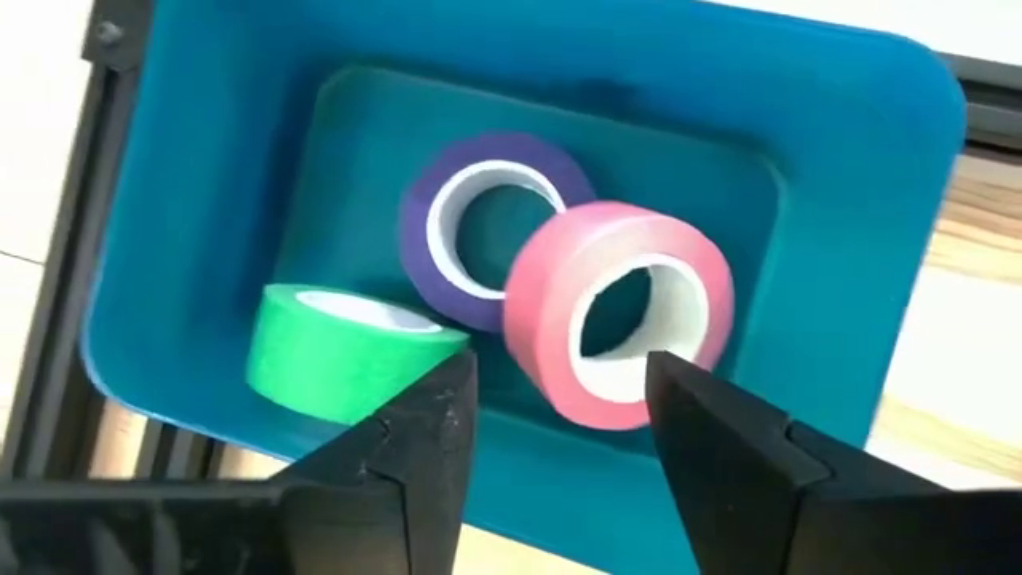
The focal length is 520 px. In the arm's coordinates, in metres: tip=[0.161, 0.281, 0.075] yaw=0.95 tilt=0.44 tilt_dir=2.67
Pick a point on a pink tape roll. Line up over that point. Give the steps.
Pink tape roll: at (615, 320)
Where the gripper would land: (561, 376)
Gap right in the image ≈ 0.020 m
Gap up in the image ≈ 0.015 m
Image right, in the arm's axes = (cos(yaw), sin(yaw)) = (cos(0.95), sin(0.95)) = (0.582, 0.813)
Image up, in the arm's axes = (-sin(yaw), cos(yaw)) = (-0.813, 0.582)
Move = gap right × image right + gap up × image up = 0.020 × (0.582, 0.813) + 0.015 × (-0.813, 0.582) = (-0.001, 0.025) m
New position = tip + move = (0.161, 0.281) + (-0.001, 0.025) = (0.160, 0.306) m
Distance to move = √((-0.001)² + 0.025²) = 0.025 m
Already lined up (within 0.02 m)? 0.025 ≥ 0.02, so no
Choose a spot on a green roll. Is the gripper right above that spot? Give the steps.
Green roll: at (334, 352)
Where the gripper would land: (561, 376)
Gap right in the image ≈ -0.057 m
Gap up in the image ≈ 0.006 m
Image right, in the arm's axes = (cos(yaw), sin(yaw)) = (cos(0.95), sin(0.95)) = (0.582, 0.813)
Image up, in the arm's axes = (-sin(yaw), cos(yaw)) = (-0.813, 0.582)
Move = gap right × image right + gap up × image up = -0.057 × (0.582, 0.813) + 0.006 × (-0.813, 0.582) = (-0.038, -0.043) m
New position = tip + move = (0.161, 0.281) + (-0.038, -0.043) = (0.123, 0.238) m
Distance to move = √((-0.038)² + (-0.043)²) = 0.057 m
Lined up (within 0.02 m)? 0.057 ≥ 0.02, so no
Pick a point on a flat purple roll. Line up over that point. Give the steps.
Flat purple roll: at (478, 208)
Where the gripper would land: (561, 376)
Gap right in the image ≈ -0.027 m
Gap up in the image ≈ 0.055 m
Image right, in the arm's axes = (cos(yaw), sin(yaw)) = (cos(0.95), sin(0.95)) = (0.582, 0.813)
Image up, in the arm's axes = (-sin(yaw), cos(yaw)) = (-0.813, 0.582)
Move = gap right × image right + gap up × image up = -0.027 × (0.582, 0.813) + 0.055 × (-0.813, 0.582) = (-0.060, 0.010) m
New position = tip + move = (0.161, 0.281) + (-0.060, 0.010) = (0.101, 0.291) m
Distance to move = √((-0.060)² + 0.010²) = 0.061 m
Already lined up (within 0.02 m)? 0.061 ≥ 0.02, so no
